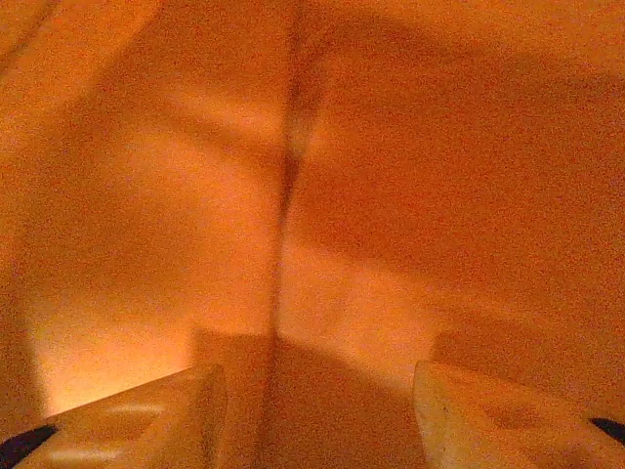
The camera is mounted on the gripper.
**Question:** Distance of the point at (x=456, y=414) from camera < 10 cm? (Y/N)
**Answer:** Y

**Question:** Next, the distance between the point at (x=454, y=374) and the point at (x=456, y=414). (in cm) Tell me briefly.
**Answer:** Straight line: 1.6 cm.

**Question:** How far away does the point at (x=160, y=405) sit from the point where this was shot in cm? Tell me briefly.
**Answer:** 7.1 cm, roughly.

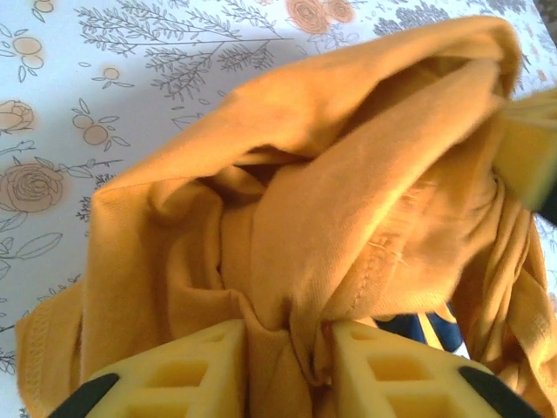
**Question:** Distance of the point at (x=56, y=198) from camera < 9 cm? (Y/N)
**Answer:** N

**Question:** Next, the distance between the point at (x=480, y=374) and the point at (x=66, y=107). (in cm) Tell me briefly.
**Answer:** Straight line: 21.9 cm.

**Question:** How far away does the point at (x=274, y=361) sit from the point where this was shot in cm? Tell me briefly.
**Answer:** 8.6 cm, roughly.

